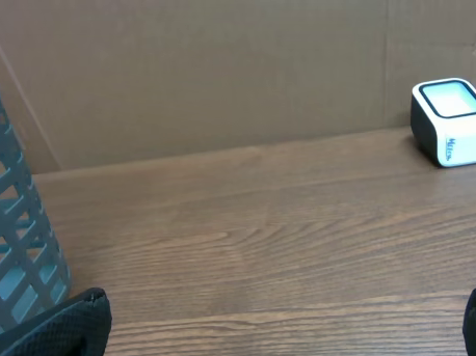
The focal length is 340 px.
<question>Lateral offset direction of the grey basket @ (7, 271) relative to the TCP: left or right? Answer in a sentence.</question>
<answer>Compared with the jaws, the grey basket @ (7, 271) is off to the left.</answer>
<question>At what distance from the camera does the grey basket @ (7, 271) appear (cm)? Answer in a sentence.</question>
<answer>The range from the camera to the grey basket @ (7, 271) is 22.9 cm.</answer>
